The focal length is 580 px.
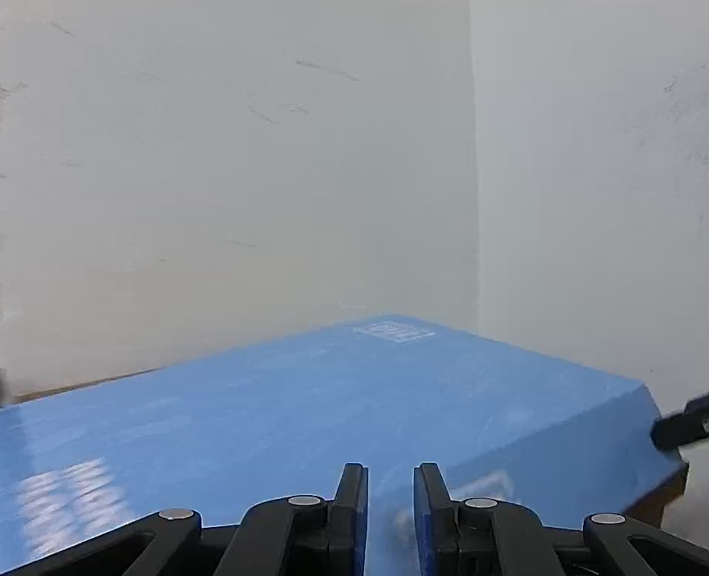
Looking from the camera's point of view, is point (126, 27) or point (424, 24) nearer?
point (126, 27)

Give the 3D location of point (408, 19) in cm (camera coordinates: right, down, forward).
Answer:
(6.2, -33.4, 66.7)

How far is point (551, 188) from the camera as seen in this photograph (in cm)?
62.9

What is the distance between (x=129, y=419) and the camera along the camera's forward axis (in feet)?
0.943

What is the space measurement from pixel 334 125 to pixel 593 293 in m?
0.344

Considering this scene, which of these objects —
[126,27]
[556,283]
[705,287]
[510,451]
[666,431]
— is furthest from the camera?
[556,283]

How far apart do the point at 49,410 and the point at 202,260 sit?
31.7 cm

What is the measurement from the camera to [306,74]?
2.052ft

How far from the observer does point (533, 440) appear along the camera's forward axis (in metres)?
0.239

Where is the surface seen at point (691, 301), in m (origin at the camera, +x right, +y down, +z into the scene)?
(0.313, 0.008, 0.478)

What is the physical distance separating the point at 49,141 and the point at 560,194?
54.8 cm

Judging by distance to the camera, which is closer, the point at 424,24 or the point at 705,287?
the point at 705,287

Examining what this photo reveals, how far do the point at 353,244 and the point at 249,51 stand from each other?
25.3cm

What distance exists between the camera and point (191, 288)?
0.604m

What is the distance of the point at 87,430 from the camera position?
0.903 feet

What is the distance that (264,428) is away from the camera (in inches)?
10.56

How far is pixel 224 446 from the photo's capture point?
0.251 metres

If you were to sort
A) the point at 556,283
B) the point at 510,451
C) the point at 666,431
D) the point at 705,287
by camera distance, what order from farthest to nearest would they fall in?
the point at 556,283, the point at 705,287, the point at 666,431, the point at 510,451

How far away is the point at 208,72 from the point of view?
579mm

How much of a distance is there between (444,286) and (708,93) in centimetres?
41.2

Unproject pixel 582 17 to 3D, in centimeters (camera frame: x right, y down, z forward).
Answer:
(23.7, -29.4, 54.1)

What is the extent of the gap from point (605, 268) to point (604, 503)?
0.382 m
